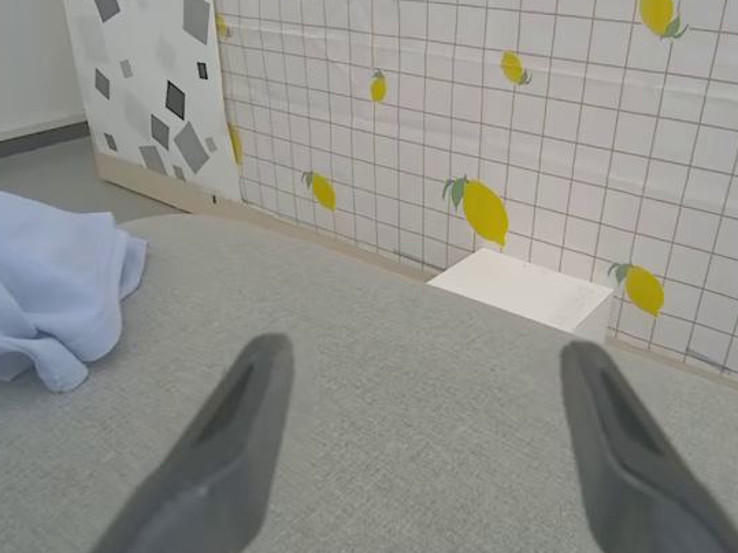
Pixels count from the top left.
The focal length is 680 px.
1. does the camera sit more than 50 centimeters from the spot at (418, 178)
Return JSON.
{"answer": true}
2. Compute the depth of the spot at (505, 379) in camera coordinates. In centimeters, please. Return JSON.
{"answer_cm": 37.8}
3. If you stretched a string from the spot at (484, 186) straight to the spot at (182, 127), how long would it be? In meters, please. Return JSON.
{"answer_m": 0.727}
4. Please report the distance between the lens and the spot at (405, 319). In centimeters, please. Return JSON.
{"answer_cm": 44.4}
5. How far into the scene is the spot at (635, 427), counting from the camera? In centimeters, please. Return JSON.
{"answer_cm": 8.6}
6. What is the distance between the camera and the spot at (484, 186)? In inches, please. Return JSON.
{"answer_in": 39.6}
